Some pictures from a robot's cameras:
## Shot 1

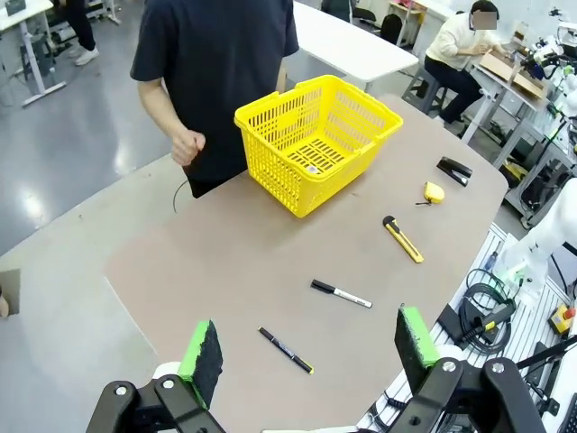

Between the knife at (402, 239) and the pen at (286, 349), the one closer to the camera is the pen.
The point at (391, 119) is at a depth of 0.77 metres.
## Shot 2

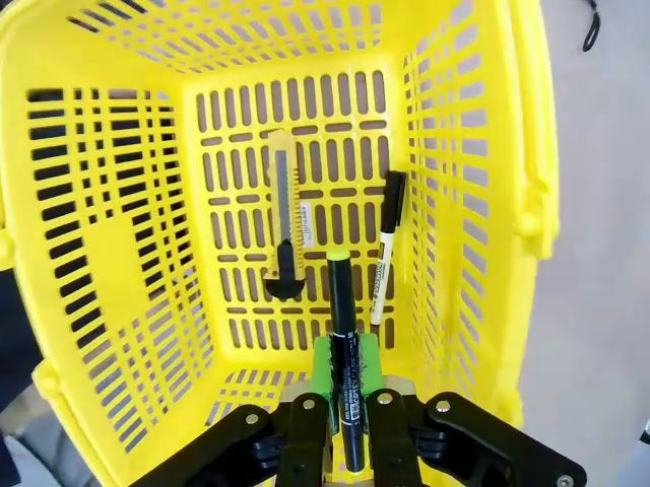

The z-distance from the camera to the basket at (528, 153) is 0.10 metres.
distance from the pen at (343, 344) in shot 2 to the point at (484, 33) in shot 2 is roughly 0.13 metres
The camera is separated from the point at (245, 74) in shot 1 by 0.80 metres.
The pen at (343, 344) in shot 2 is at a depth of 0.13 metres.
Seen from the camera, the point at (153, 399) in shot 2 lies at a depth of 0.25 metres.
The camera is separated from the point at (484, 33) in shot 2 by 0.11 metres.
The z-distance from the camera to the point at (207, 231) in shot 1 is 0.72 metres.
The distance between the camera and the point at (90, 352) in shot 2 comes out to 0.20 metres.
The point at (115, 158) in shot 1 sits 2.03 metres from the camera.
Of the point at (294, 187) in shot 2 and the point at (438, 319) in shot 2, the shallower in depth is the point at (438, 319) in shot 2.
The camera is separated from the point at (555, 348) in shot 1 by 0.53 metres.
